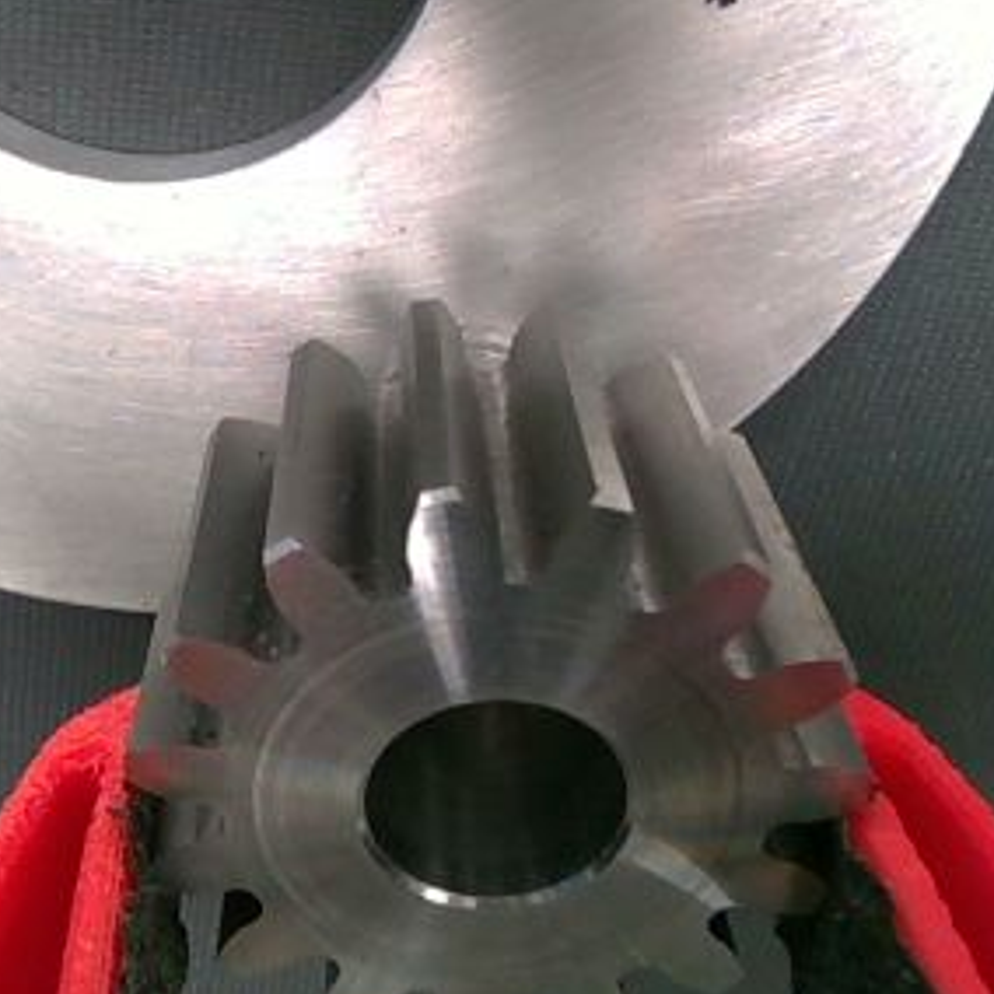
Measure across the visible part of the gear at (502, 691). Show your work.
Real span: about 4.0 cm
Endpoints: (178, 594), (855, 798)
Apparent span = sqrt((855 - 178)^2 + (798 - 594)^2) = 707 px
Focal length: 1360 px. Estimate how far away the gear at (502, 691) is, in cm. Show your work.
Depth = focal length * real span / apparent span = 1360 * 4.0 / 707 = 7.7 cm
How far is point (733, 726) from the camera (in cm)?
7.4
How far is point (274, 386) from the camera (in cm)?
11.6
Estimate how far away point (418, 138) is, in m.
0.106
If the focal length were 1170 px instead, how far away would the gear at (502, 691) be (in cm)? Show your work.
Depth = focal length * real span / apparent span = 1170 * 4.0 / 707 = 6.6 cm
